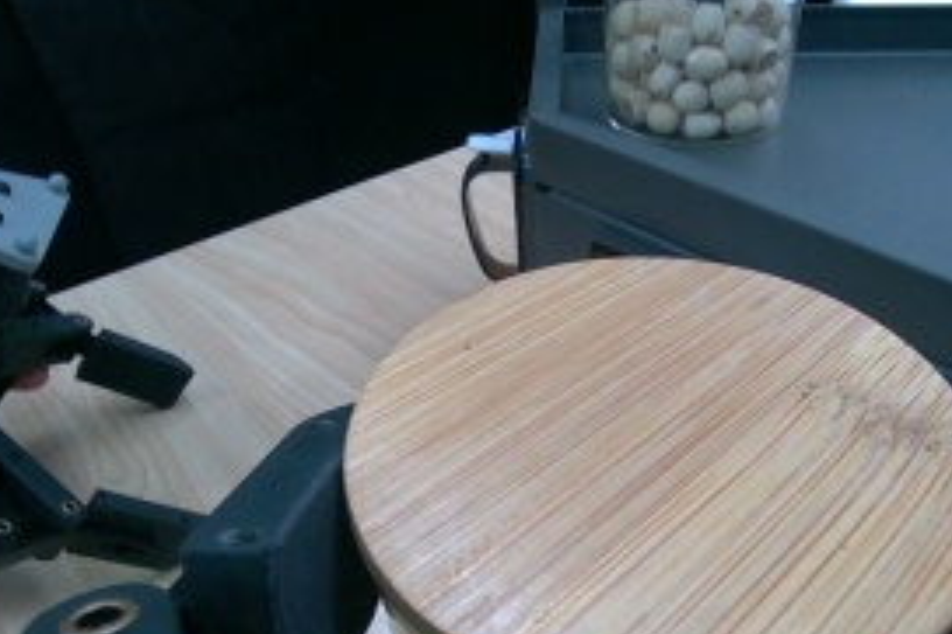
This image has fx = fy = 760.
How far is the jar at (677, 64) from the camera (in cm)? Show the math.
Actual size ≈ 5.3 cm
Opposite edges: (607, 64), (789, 64)
Size in pixels = 789 - 607 = 182 px
Depth = focal length × actual size / size in pixels = 760 × 5.3 / 182 = 22.1 cm
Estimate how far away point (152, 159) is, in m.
0.978
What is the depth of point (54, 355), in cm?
26.4
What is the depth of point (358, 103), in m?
1.127
